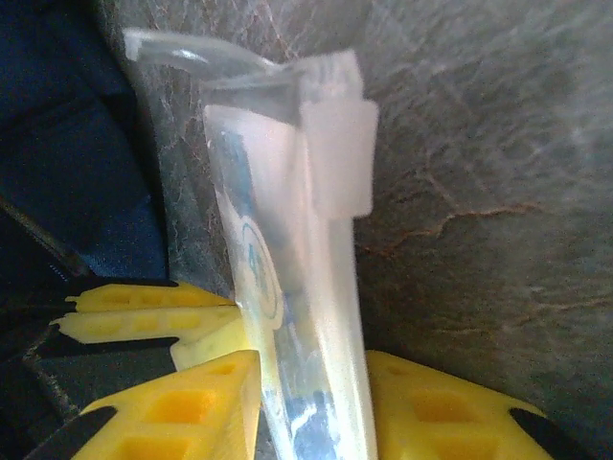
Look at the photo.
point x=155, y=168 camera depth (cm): 16.7
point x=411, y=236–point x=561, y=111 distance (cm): 3.2
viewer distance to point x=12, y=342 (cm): 10.5
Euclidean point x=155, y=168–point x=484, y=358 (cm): 15.0
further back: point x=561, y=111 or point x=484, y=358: point x=484, y=358
